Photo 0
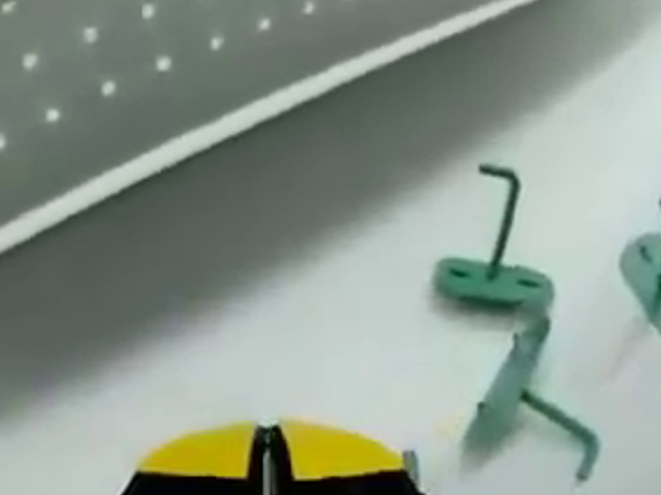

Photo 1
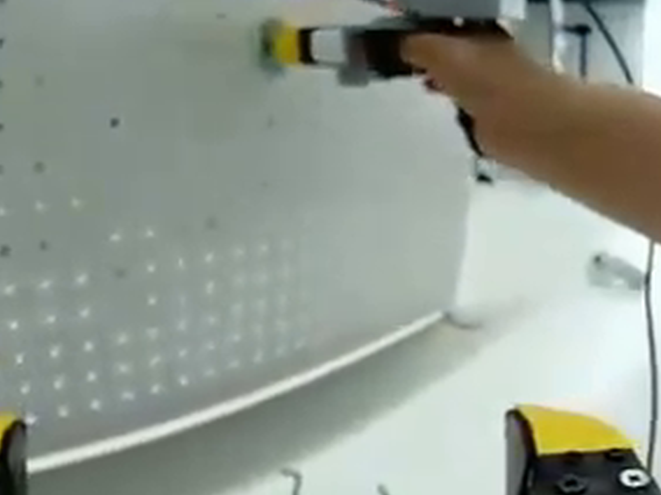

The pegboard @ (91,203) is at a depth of 29 centimeters.
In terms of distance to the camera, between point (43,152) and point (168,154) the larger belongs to point (168,154).
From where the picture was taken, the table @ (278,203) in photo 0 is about 20 centimeters away.
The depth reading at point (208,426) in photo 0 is 14 centimeters.
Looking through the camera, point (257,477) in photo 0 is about 8 centimeters away.
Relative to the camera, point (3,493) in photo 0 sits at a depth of 12 centimeters.
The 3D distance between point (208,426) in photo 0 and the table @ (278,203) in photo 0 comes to 10 centimeters.
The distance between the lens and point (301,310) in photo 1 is 46 centimeters.
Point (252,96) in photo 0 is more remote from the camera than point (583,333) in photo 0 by 7 centimeters.
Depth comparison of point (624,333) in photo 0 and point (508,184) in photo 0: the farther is point (508,184) in photo 0.
